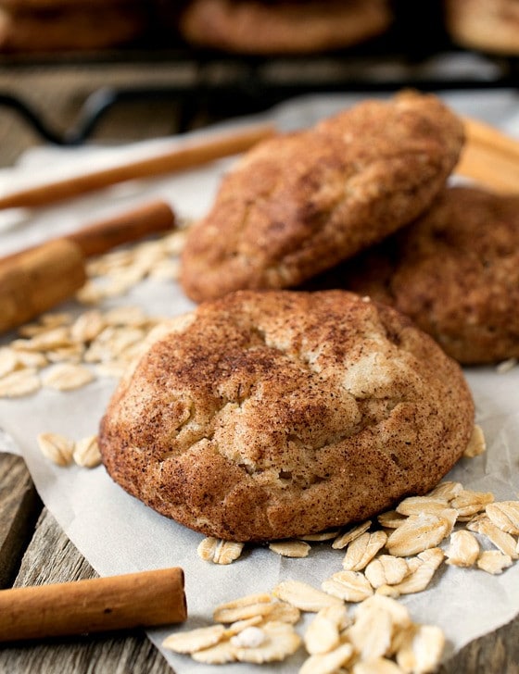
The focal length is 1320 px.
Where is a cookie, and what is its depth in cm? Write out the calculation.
Pixel: (285, 416)
Opposite edges: (99, 435), (469, 393)
Size in the image = √((469 − 99)² + (435 − 393)²) = 372 px
True size ≈ 7.3 cm
Depth = focal length × true size ÷ size in the image = 1320 × 7.3 ÷ 372 = 25.9 cm
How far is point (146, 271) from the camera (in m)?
0.37
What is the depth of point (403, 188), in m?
0.30
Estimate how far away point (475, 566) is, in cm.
24.5
